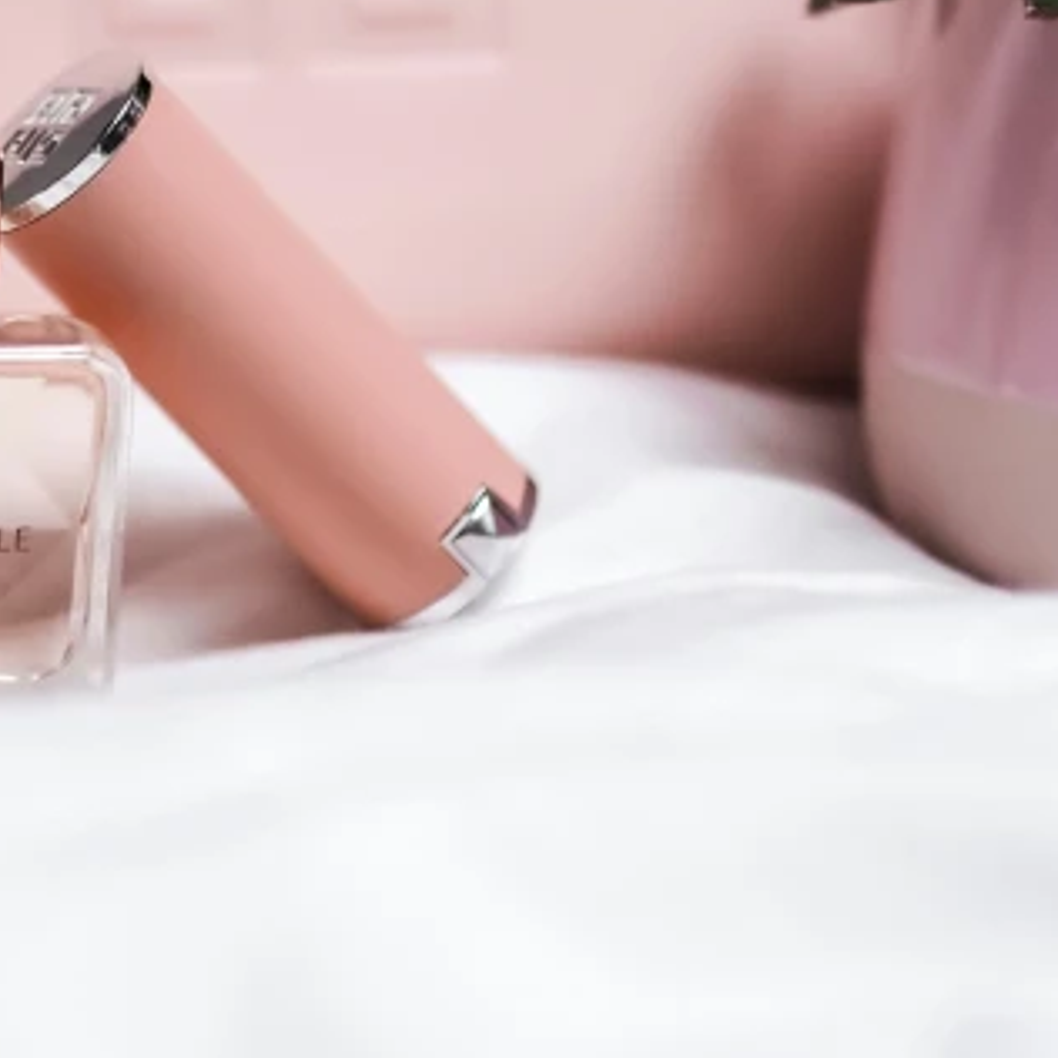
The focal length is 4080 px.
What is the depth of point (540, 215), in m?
0.503
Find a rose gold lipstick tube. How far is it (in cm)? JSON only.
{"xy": [259, 346], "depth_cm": 42.4}
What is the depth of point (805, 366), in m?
0.514
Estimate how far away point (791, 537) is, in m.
0.454
